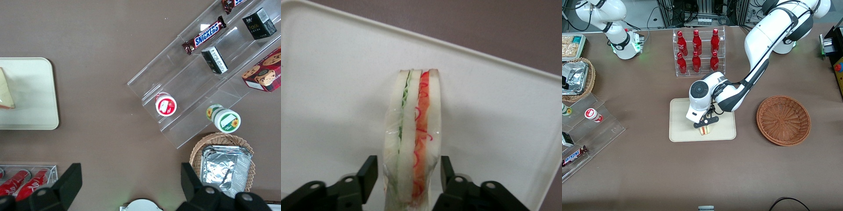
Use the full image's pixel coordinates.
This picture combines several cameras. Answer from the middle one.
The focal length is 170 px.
Gripper-to-tray at (333, 66) alignment offset, please.
=> Left 9.3 cm; up 9.4 cm
The distance from the gripper fingertips to the sandwich at (412, 140) is what?
=> Around 3.4 cm
Distance from the jaw tips to the tray at (333, 66) along the approach axis?
=> Around 5.5 cm
